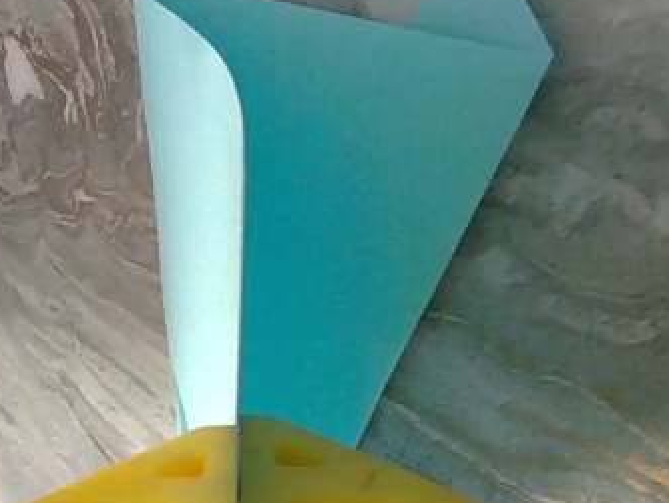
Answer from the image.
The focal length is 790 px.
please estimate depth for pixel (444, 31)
9.4 centimeters
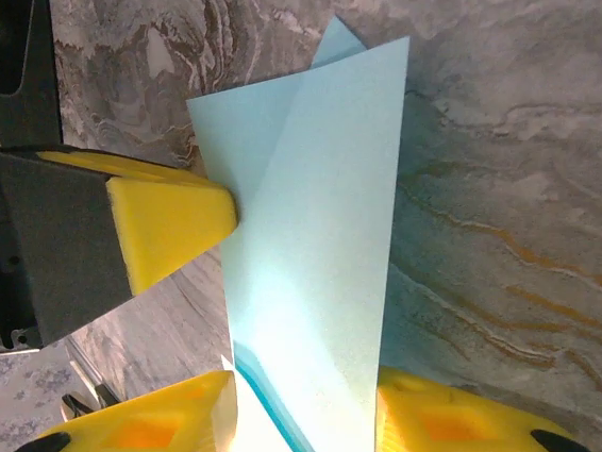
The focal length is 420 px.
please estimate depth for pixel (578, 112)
6.4 centimeters
